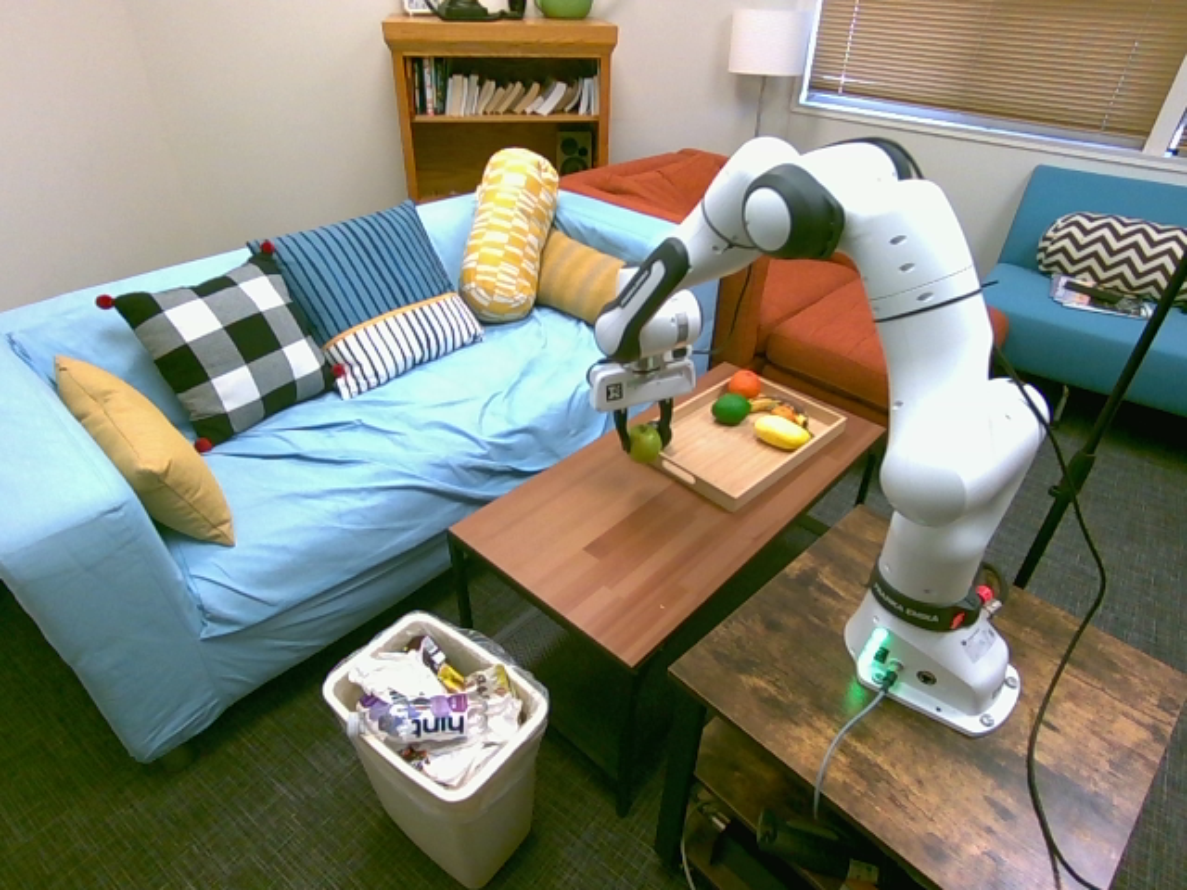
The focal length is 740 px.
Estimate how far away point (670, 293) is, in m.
1.050
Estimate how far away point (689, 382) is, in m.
1.366
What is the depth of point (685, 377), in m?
1.359
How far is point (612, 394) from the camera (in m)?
1.320
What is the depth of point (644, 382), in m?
1.336
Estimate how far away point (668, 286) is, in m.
1.037
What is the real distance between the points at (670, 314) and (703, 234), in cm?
19.5
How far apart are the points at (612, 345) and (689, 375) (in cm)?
25.3
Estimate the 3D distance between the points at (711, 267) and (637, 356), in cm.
20.1
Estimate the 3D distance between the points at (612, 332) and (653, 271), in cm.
13.1
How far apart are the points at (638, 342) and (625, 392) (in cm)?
20.1
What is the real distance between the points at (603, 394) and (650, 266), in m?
0.315
